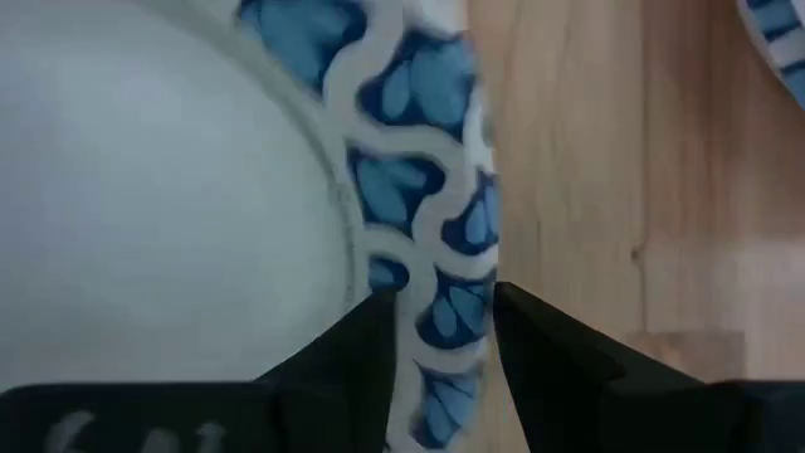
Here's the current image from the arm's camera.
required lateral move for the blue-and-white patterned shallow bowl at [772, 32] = right
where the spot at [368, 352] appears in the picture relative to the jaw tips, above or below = below
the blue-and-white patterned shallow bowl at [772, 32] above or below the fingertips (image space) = above
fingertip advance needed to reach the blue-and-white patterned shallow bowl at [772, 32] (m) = 0.035
